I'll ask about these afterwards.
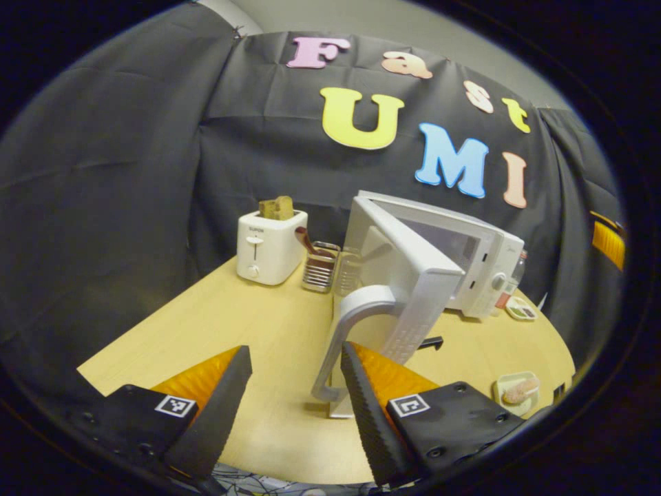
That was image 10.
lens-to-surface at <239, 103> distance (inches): 27.8
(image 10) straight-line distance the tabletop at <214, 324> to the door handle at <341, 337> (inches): 13.0
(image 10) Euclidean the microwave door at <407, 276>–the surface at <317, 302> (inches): 16.6
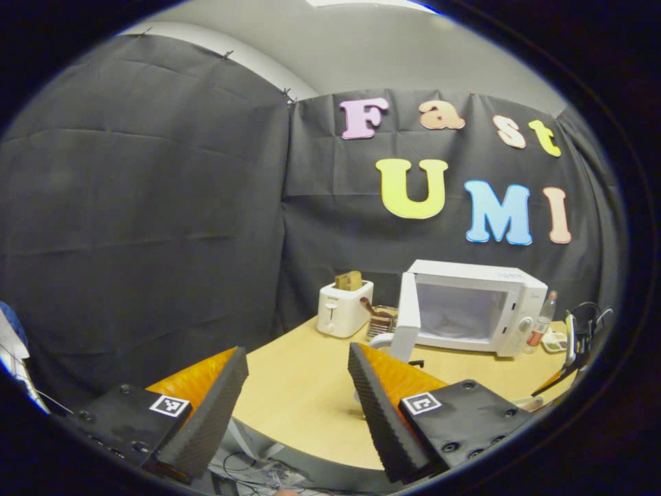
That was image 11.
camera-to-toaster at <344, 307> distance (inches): 26.3
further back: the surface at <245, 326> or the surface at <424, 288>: surface at <245, 326>
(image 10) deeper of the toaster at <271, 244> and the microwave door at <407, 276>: toaster
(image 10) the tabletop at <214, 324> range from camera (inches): 14.1
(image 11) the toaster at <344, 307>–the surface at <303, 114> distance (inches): 54.2
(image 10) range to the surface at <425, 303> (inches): 4.7
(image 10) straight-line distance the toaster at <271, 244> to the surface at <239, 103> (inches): 30.6
